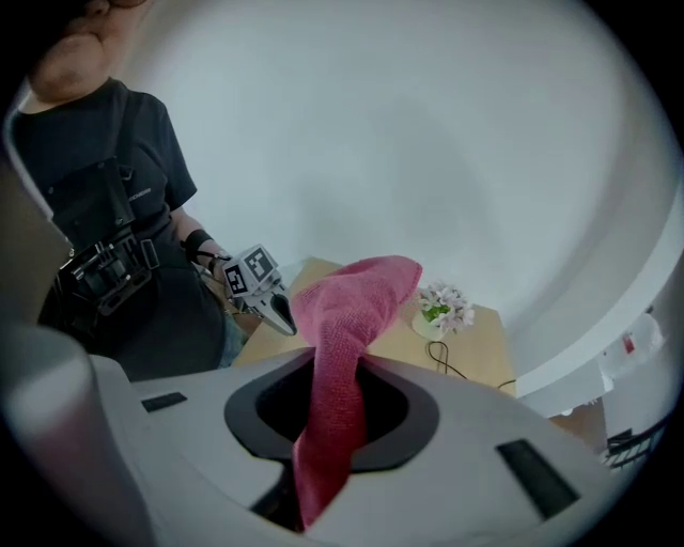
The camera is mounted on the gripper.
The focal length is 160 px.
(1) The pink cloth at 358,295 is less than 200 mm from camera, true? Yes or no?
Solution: Yes
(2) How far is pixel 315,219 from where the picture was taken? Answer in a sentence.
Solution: It's about 685 mm away.
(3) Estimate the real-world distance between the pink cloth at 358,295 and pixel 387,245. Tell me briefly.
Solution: Just about 598 mm.
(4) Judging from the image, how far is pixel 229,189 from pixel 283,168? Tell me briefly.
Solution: Best guess: 394 mm.
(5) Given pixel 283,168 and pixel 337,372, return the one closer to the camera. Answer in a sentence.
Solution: Pixel 337,372 is closer.
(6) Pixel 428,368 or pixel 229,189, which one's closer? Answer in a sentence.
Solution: That's pixel 428,368.
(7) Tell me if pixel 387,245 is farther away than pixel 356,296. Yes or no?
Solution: Yes
